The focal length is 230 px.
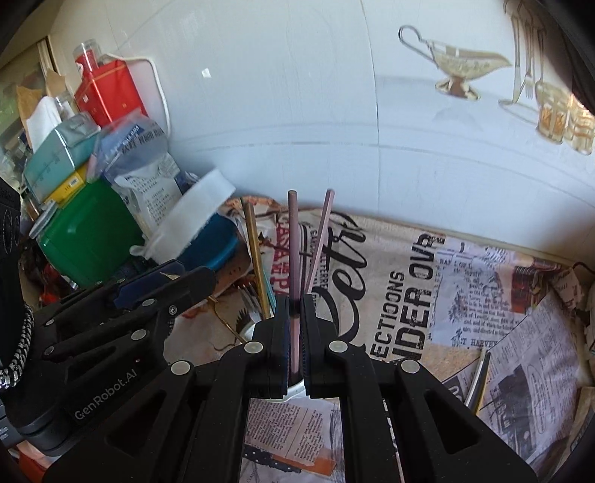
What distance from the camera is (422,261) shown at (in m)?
0.333

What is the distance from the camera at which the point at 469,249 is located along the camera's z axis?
0.270 metres

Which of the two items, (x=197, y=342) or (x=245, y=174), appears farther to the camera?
(x=245, y=174)

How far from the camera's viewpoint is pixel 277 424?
0.219 metres

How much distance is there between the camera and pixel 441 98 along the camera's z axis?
18.4cm

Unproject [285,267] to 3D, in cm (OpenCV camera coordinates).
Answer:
(-2.0, 4.4, 38.1)

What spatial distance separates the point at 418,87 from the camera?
0.616 ft

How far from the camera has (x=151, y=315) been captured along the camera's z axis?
8.4 centimetres

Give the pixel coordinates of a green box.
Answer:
(86,230)

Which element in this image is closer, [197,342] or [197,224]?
[197,224]

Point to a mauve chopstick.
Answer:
(292, 241)

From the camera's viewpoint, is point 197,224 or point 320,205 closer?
point 197,224

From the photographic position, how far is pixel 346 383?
0.061 metres

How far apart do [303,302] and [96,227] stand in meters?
0.390

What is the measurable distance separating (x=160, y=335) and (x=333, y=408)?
0.790 feet

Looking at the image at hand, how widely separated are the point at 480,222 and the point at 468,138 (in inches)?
5.47

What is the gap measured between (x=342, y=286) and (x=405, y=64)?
308 mm

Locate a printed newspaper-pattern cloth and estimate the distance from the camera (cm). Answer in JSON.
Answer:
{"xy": [465, 297], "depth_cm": 27.4}

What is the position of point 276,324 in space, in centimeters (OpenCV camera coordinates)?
(-0.8, 3.4, 9.1)

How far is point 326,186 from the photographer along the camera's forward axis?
350 mm
